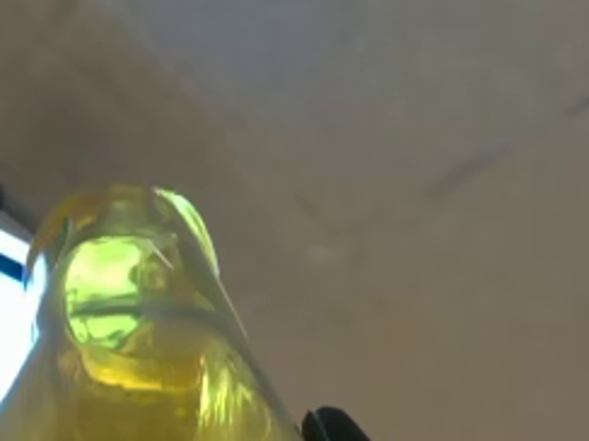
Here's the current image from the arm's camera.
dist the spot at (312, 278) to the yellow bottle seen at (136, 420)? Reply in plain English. A straight line from the spot at (312, 278) to the yellow bottle seen at (136, 420) would be 28.0 centimeters long.
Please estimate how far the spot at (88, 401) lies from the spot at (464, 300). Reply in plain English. Going straight from the spot at (88, 401) to the spot at (464, 300) covers 27.6 centimeters.
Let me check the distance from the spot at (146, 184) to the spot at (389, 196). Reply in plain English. The distance separating the spot at (146, 184) and the spot at (389, 196) is roughly 10.9 centimeters.
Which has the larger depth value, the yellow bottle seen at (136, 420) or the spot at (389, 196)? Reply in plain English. Between the yellow bottle seen at (136, 420) and the spot at (389, 196), the greater distance from the camera belongs to the spot at (389, 196).
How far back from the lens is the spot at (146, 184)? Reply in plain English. The spot at (146, 184) lies at roughly 34.9 centimeters from the camera.
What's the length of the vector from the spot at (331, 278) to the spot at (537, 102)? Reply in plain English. The spot at (537, 102) lies at a distance from the spot at (331, 278) of about 12.2 centimeters.
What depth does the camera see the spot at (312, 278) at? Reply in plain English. In this image, the depth of the spot at (312, 278) is roughly 35.7 centimeters.
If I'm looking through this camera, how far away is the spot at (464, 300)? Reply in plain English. Relative to the camera, the spot at (464, 300) sits at a depth of 34.1 centimeters.
